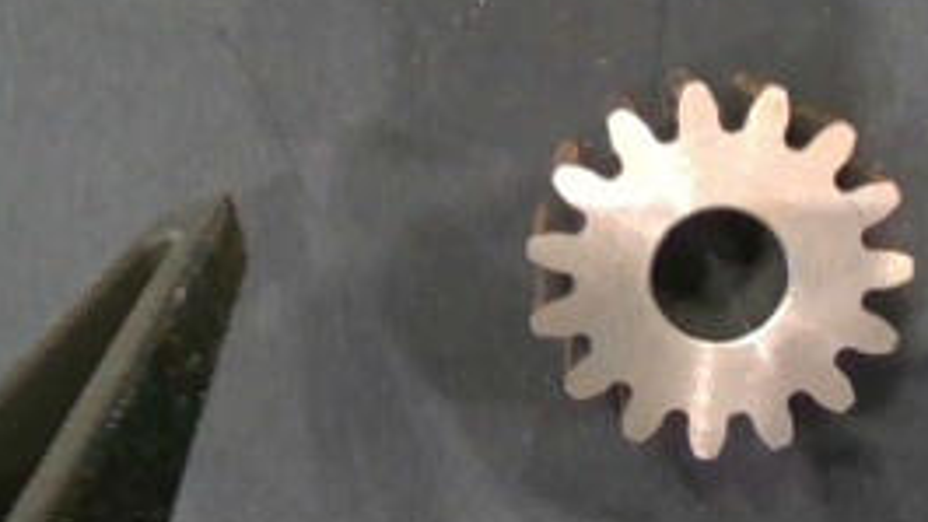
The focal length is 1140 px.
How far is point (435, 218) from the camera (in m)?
0.148
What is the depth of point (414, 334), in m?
0.152
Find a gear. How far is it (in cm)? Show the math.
Location: (698, 190)
Endpoints: (681, 412), (766, 87)
Span in pixels = sqrt((766 - 681)**2 + (412 - 87)**2) = 336 px
Physical span ~ 3.9 cm
Distance = focal length * physical span / span in pixels = 1140 * 3.9 / 336 = 13.2 cm
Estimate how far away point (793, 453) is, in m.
0.155
